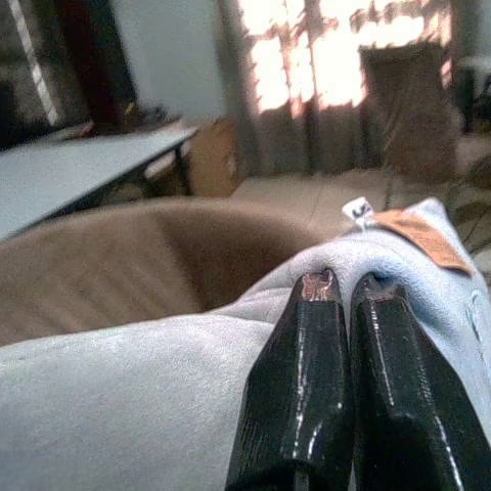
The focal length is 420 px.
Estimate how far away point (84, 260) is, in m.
0.635
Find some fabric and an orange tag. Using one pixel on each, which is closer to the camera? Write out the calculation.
Fabric: pixel (129, 406), depth ≈ 10.5 cm
Orange tag: pixel (412, 227), depth ≈ 15.3 cm
Depths: 10.5 < 15.3
Closer: fabric
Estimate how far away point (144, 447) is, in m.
0.100
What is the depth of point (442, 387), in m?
0.063
